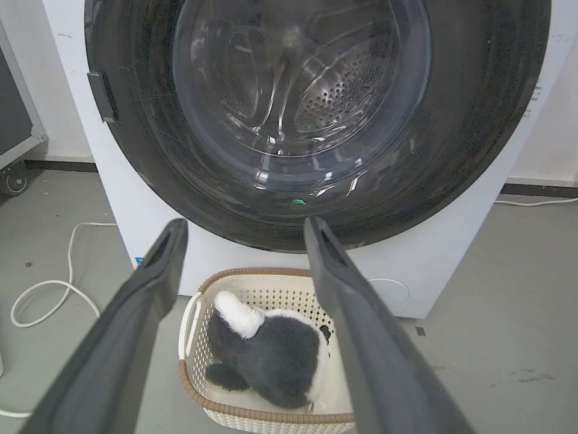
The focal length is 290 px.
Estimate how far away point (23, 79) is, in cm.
97.4
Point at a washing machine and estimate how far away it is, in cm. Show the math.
Location: (278, 110)
Edge pixels: (94, 158), (515, 158)
Span in pixels = 515 - 94 = 421 px
True span ~ 59.3 cm
Depth = focal length * true span / span in pixels = 290 * 59.3 / 421 = 40.8 cm
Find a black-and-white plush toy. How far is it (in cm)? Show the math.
Location: (268, 342)
Edge pixels: (208, 336), (323, 369)
Span in pixels = sqrt((323 - 208)**2 + (369 - 336)**2) = 120 px
True span ~ 20.1 cm
Depth = focal length * true span / span in pixels = 290 * 20.1 / 120 = 48.6 cm
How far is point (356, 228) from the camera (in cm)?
41.2
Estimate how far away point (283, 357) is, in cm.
44.6
